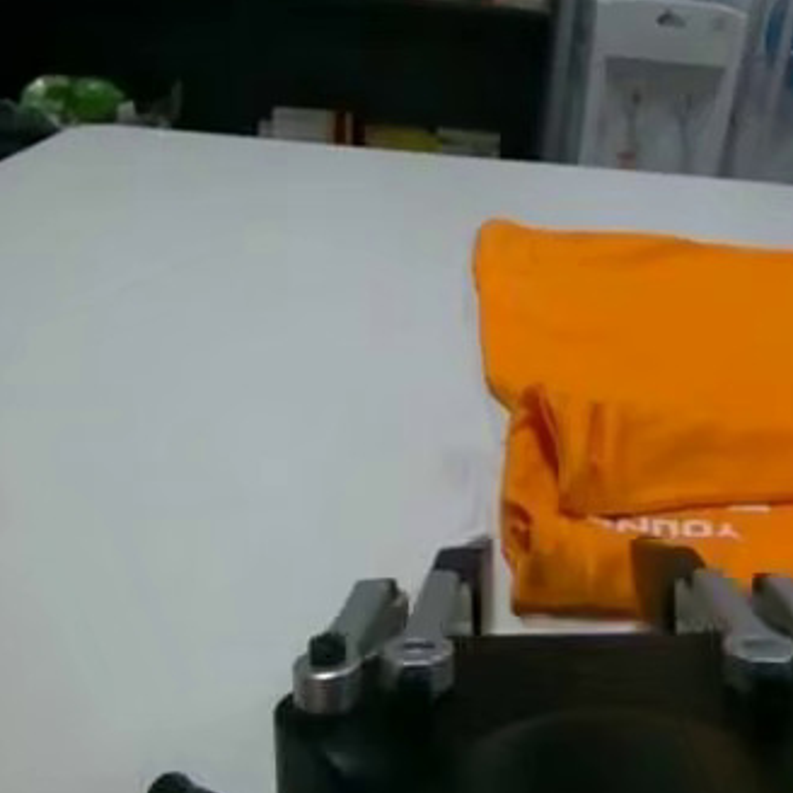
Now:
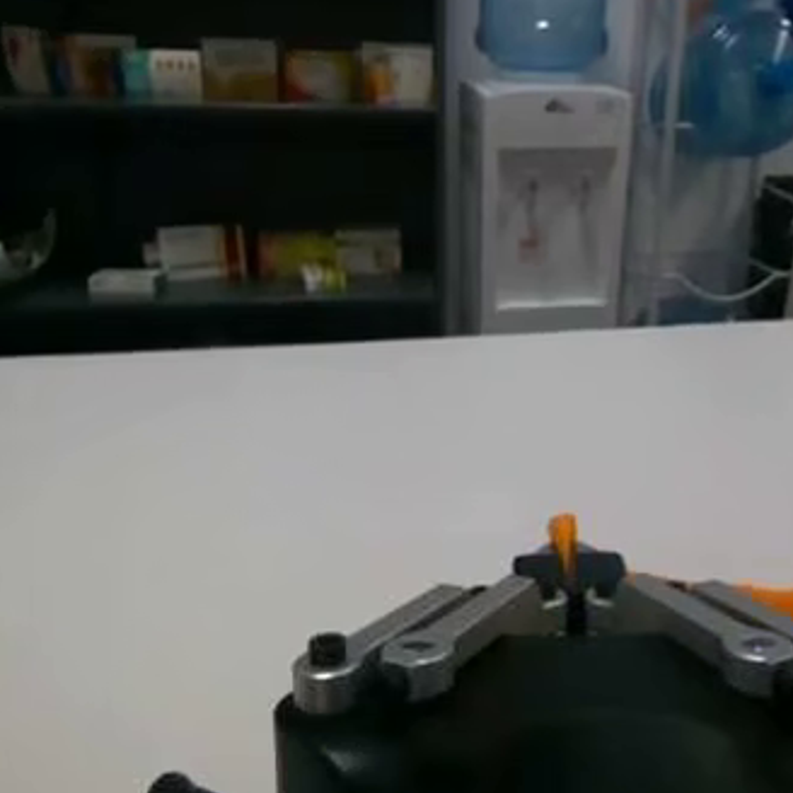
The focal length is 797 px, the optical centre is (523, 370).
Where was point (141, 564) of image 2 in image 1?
[245, 259]
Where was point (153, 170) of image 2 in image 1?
[275, 52]
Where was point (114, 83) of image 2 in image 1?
out of view
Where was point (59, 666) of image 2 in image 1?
[174, 303]
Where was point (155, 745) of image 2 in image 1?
[246, 354]
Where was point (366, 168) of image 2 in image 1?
[475, 70]
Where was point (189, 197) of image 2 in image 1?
[306, 81]
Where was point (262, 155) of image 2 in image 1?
[378, 48]
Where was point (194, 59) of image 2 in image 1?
out of view
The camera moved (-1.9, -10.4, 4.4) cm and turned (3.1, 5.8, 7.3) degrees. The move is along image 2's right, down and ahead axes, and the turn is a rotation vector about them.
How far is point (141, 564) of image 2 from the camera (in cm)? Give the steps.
In image 1: (245, 259)
Lens distortion: small
Corrected for the turn = (245, 259) rotated by (-3.1, -5.8, -7.3) degrees = (143, 342)
Disparity in y = 342 - 564 = -222 px
Pixels from centre = 342 - 370 = -28 px
Depth = (focal length * move down - pixels from centre * move ahead) / disparity = (797 * (-10.4) - (-28) * 4.4) / (-222) = (-8288.8 - (-123.2)) / (-222) = -8165.6 / (-222) = 36.8 cm
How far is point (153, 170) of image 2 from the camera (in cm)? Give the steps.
In image 1: (275, 52)
Lens distortion: small
Corrected for the turn = (275, 52) rotated by (-3.1, -5.8, -7.3) degrees = (152, 129)
Disparity in y = 129 - 170 = -41 px
Pixels from centre = 129 - 370 = -241 px
Depth = (focal length * move down - pixels from centre * move ahead) / disparity = (797 * (-10.4) - (-241) * 4.4) / (-41) = (-8288.8 - (-1060.4)) / (-41) = -7228.4 / (-41) = 176.3 cm
